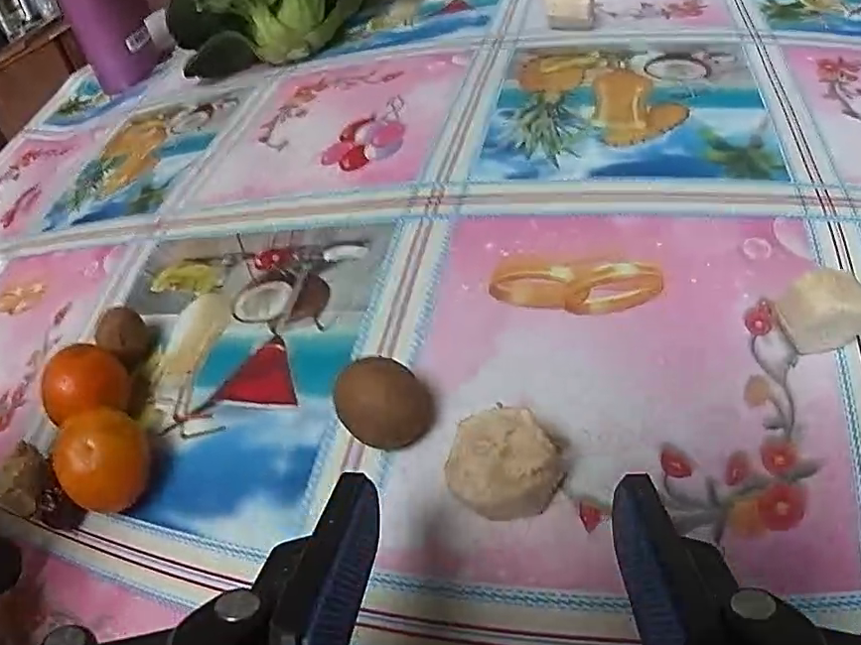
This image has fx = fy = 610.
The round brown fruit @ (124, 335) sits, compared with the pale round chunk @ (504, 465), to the left in the photo.
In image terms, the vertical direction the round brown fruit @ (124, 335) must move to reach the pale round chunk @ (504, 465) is down.
